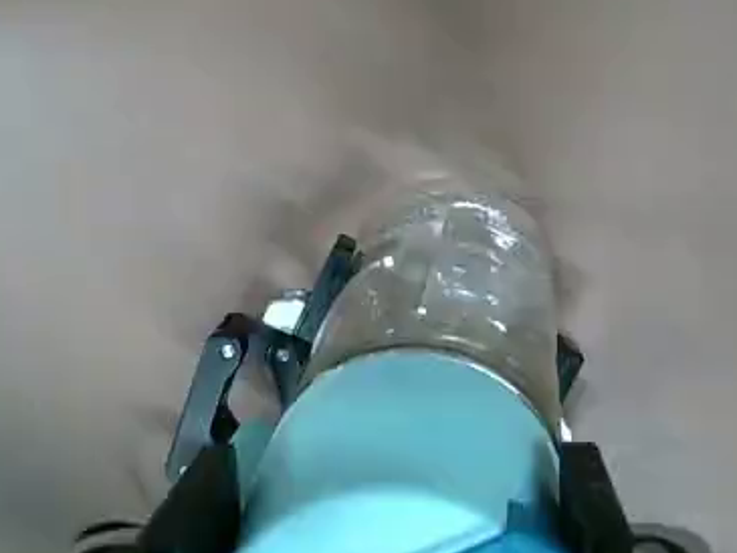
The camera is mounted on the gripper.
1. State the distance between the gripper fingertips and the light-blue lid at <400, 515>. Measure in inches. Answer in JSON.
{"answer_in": 1.4}
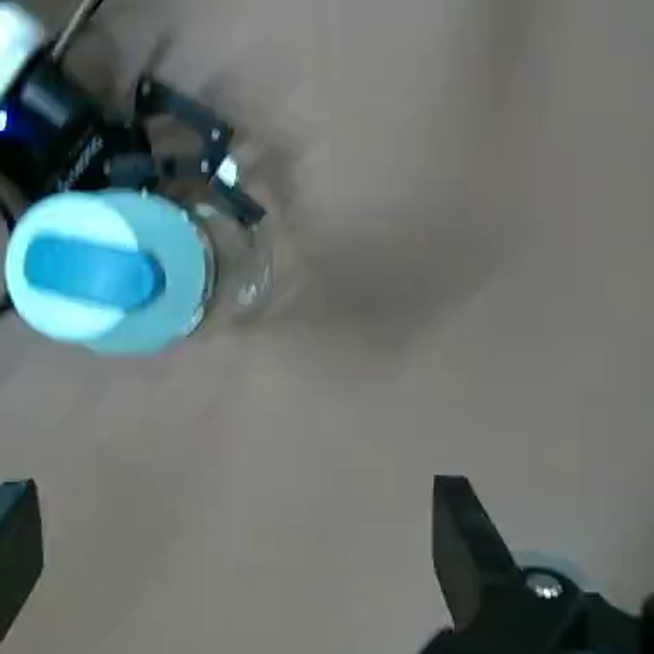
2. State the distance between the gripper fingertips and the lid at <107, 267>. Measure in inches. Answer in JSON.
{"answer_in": 4.1}
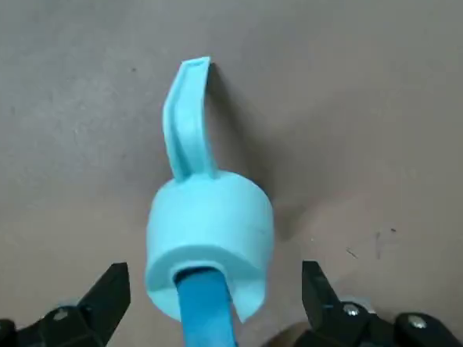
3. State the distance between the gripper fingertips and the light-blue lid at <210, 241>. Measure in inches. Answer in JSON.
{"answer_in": 1.6}
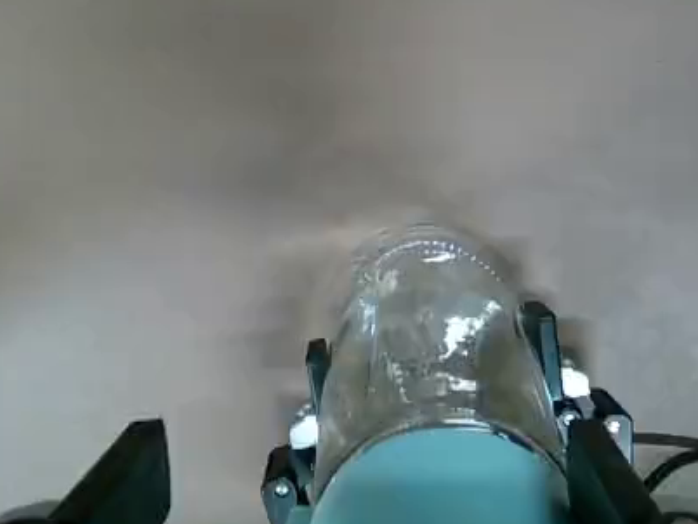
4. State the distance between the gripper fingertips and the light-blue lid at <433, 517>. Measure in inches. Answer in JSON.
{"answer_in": 1.0}
